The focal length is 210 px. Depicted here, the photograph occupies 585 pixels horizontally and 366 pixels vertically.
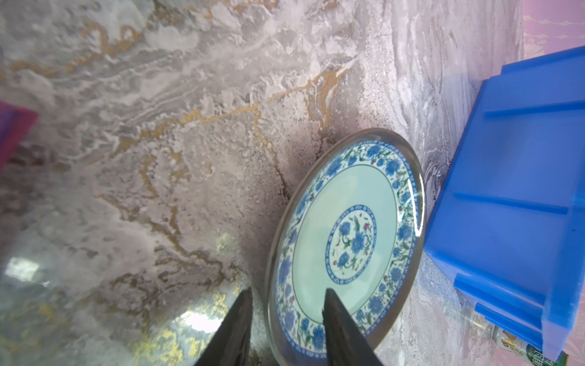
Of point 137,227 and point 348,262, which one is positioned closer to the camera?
point 137,227

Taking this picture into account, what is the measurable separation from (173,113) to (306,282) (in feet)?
0.362

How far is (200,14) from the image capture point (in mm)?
78

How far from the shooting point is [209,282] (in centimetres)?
9.6

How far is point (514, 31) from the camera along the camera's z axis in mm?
301

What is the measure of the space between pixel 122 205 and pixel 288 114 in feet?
0.259

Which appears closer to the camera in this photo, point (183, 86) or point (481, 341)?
point (183, 86)

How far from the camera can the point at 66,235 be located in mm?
66

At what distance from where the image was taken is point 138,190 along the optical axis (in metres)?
0.076

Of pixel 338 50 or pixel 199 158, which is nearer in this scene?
pixel 199 158

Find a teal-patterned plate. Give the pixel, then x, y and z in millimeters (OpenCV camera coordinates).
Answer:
(347, 239), at (38, 37, 147)

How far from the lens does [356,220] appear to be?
0.150 metres

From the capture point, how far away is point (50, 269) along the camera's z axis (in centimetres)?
6.5

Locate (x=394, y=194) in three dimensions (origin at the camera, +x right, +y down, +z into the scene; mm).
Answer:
(81, 8, 168)

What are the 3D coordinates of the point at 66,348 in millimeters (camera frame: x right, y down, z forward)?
(-77, 53, 70)

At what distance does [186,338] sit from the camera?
0.094 m

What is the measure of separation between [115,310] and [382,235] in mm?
169

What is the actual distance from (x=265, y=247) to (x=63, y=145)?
85mm

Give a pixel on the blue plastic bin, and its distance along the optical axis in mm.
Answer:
(509, 191), 184 mm
